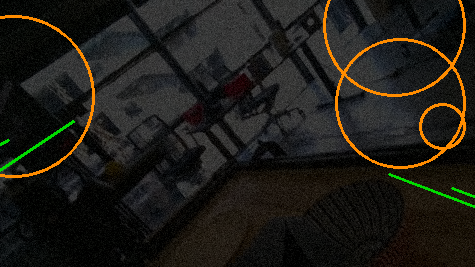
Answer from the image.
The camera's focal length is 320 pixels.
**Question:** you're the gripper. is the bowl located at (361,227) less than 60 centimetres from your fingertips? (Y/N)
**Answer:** Y

